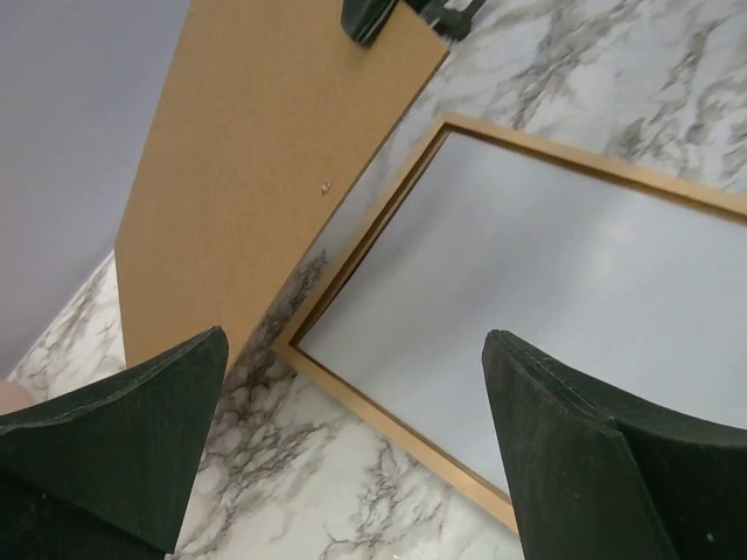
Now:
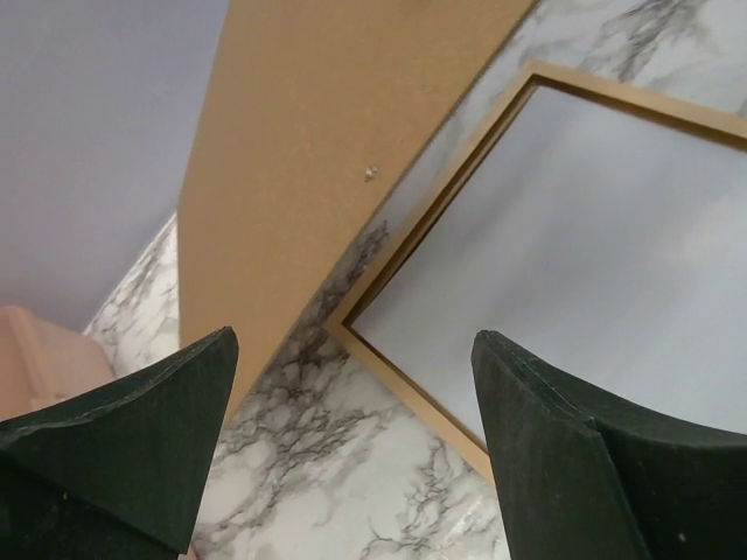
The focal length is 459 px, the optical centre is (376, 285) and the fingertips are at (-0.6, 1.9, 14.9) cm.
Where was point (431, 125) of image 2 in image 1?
[370, 151]
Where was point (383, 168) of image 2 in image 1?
[335, 183]
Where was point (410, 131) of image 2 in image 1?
[354, 156]
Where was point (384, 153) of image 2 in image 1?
[335, 172]
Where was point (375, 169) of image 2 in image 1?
[329, 185]
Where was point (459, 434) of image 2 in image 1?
[404, 432]
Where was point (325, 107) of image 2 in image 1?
[286, 143]
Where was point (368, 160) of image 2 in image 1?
[323, 178]
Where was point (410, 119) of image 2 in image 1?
[353, 148]
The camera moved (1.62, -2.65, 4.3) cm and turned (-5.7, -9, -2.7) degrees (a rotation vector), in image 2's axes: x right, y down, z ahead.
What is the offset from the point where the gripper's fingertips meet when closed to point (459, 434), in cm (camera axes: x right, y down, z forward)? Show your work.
Match in image 1: (404, 432)
Lens distortion: small
Without the rotation = (404, 432) rotated by (5.7, 9, 2.7) degrees = (470, 388)
Shift in y = 388 − 434 = -46 px
Pixels from centre = 388 − 285 = 103 px
Depth = (focal length × move down − pixels from centre × move ahead) / shift = (459 × (-2.65) − 103 × 4.3) / (-46) = (-1216.35 − 442.9) / (-46) = -1659.25 / (-46) = 36.1 cm
Right of the camera = (x − centre x) × depth / focal length = (459 − 376) × 36.1 / 459 = 6.5 cm
Down from the camera = (y − centre y) × depth / focal length = (434 − 285) × 36.1 / 459 = 11.7 cm
From the fingertips = (right, down, depth) − fingertips = (6.5, 11.7, 36.1) − (-0.6, 1.9, 14.9) = (7.1, 9.8, 21.2) cm
Between the fingers? no
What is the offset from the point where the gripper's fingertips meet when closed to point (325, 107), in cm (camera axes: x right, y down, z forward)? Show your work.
Match in image 1: (286, 143)
Lens distortion: small
Without the rotation = (286, 143) rotated by (5.7, 9, 2.7) degrees = (365, 92)
Shift in x = 365 − 325 = 40 px
Pixels from centre = 365 − 376 = -11 px
Depth = (focal length × move right − pixels from centre × move ahead) / shift = (459 × 1.62 − (-11) × 4.3) / 40 = (743.58 − (-47.3)) / 40 = 790.88 / 40 = 19.8 cm
Right of the camera = (x − centre x) × depth / focal length = (325 − 376) × 19.8 / 459 = -2.2 cm
Down from the camera = (y − centre y) × depth / focal length = (107 − 285) × 19.8 / 459 = -7.7 cm
From the fingertips = (right, down, depth) − fingertips = (-2.2, -7.7, 19.8) − (-0.6, 1.9, 14.9) = (-1.6, -9.6, 4.9) cm
Between the fingers? no
